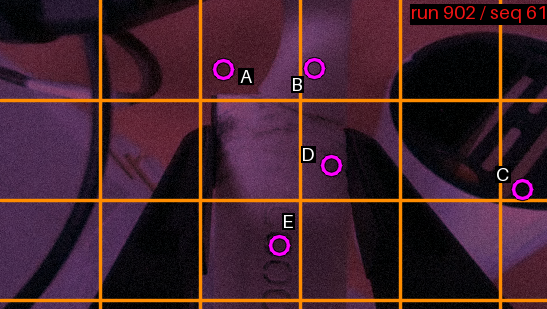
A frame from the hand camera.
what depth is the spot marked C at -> 22.4 cm
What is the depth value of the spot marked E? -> 14.1 cm
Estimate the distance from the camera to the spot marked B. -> 14.4 cm
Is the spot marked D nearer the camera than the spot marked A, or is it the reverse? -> the spot marked D
